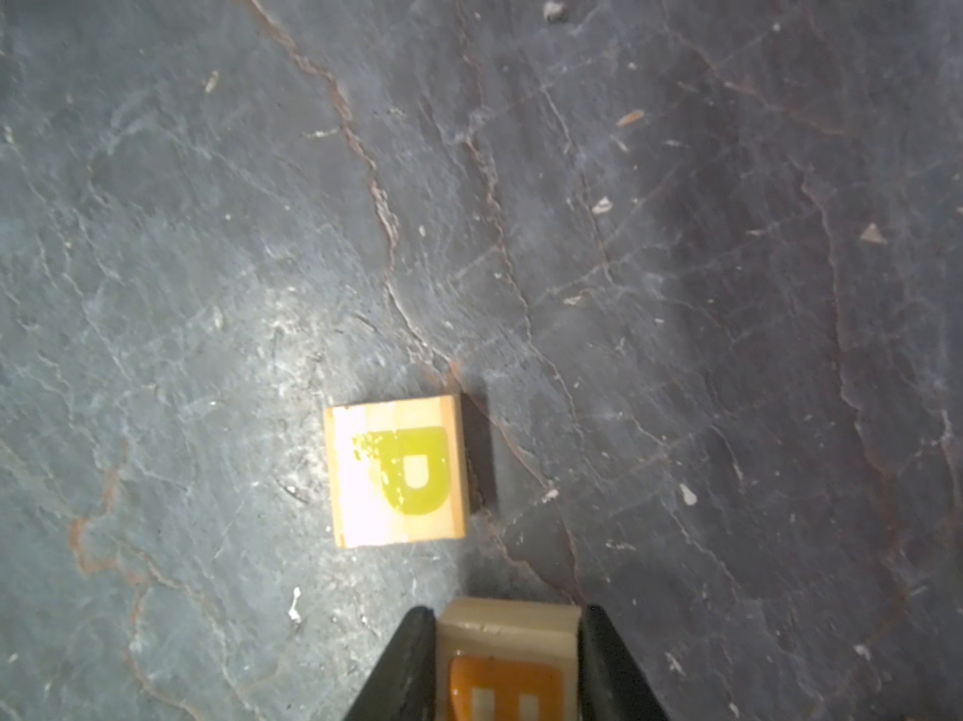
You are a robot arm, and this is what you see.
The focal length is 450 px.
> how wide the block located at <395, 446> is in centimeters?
3.0 centimetres
